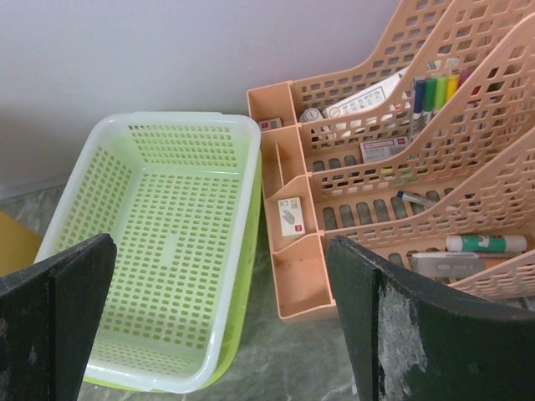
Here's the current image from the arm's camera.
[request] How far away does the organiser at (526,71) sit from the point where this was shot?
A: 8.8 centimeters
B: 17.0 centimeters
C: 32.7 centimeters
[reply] C: 32.7 centimeters
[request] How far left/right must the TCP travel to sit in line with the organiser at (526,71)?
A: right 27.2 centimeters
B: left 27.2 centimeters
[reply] A: right 27.2 centimeters
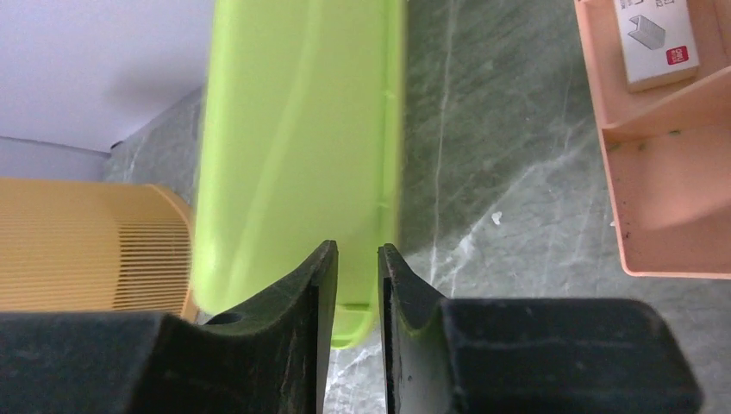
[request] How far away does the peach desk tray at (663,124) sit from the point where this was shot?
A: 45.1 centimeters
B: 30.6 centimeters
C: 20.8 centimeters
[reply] C: 20.8 centimeters
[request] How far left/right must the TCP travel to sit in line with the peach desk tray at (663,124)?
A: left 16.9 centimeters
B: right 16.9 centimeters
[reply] B: right 16.9 centimeters
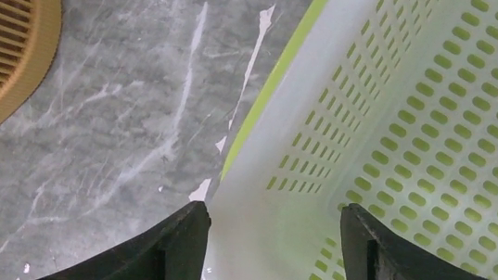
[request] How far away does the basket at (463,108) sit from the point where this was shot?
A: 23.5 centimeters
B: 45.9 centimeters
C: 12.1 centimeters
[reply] A: 23.5 centimeters
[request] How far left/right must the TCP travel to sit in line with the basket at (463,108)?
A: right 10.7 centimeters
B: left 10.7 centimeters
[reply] A: right 10.7 centimeters
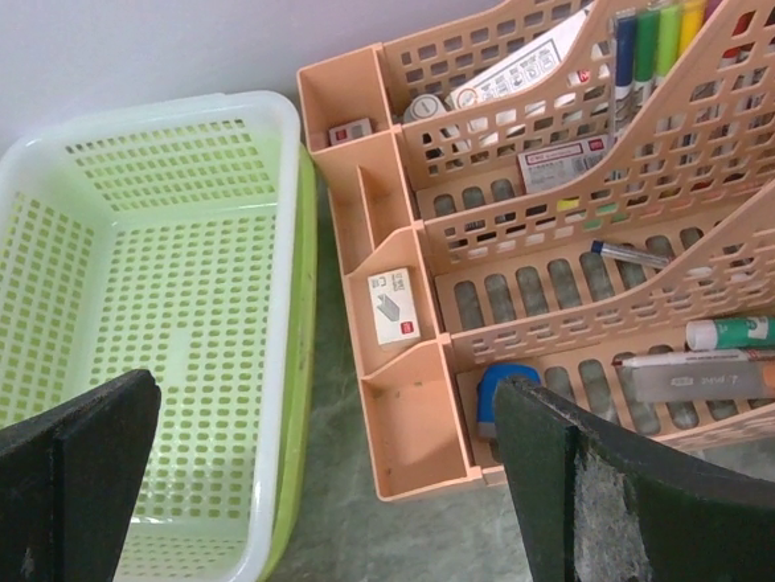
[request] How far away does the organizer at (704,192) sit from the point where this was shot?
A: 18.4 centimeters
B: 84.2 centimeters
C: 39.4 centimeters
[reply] C: 39.4 centimeters
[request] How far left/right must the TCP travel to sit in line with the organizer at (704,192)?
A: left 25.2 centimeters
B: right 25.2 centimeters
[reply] B: right 25.2 centimeters
